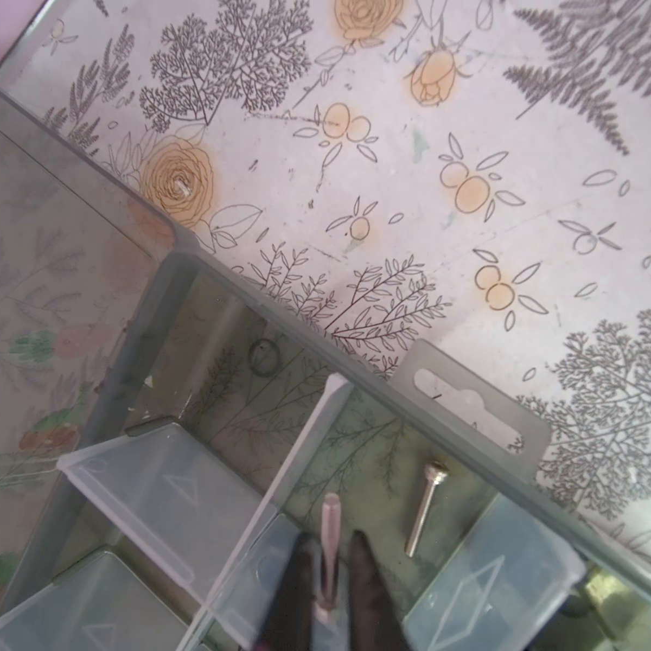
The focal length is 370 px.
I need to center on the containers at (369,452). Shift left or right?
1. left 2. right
2. right

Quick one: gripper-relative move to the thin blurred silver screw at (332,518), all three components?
0.1 centimetres to the left, then 0.4 centimetres up, then 0.4 centimetres forward

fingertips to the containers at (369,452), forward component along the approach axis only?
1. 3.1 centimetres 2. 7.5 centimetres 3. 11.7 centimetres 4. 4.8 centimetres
4. 4.8 centimetres

